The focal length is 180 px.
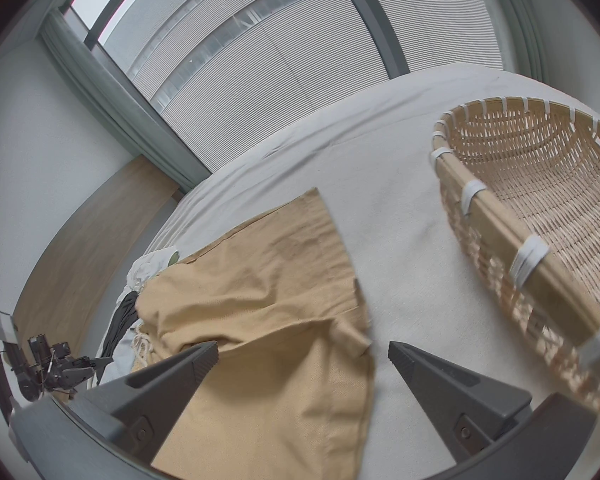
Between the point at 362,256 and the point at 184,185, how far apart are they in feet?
4.817

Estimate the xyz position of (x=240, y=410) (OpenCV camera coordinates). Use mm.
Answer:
(-54, 151, 120)

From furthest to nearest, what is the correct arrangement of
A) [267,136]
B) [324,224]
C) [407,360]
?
[267,136] > [324,224] > [407,360]

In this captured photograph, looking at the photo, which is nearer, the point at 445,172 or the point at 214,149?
the point at 445,172

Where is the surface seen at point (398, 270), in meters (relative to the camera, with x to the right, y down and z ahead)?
(0.079, 0.024, 0.134)

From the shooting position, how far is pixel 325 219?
211 millimetres

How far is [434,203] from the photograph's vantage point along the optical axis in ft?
0.502

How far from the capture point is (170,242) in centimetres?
61.3

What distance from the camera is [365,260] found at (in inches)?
6.19

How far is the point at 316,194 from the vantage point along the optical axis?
0.259 metres

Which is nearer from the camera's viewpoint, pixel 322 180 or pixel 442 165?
pixel 442 165

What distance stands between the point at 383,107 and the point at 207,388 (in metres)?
0.652

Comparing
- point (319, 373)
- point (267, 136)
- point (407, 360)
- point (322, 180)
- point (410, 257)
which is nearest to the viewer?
point (407, 360)

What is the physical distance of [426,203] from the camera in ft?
0.521

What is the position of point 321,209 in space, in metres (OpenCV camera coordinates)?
(0.027, -0.038, 0.230)

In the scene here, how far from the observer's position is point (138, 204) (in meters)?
0.923

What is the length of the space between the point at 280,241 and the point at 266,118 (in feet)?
3.565

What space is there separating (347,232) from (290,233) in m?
0.073

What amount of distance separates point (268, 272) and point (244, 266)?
0.045m

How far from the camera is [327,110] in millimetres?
698

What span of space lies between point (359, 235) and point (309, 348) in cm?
11.8

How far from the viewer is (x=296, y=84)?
85.5 centimetres
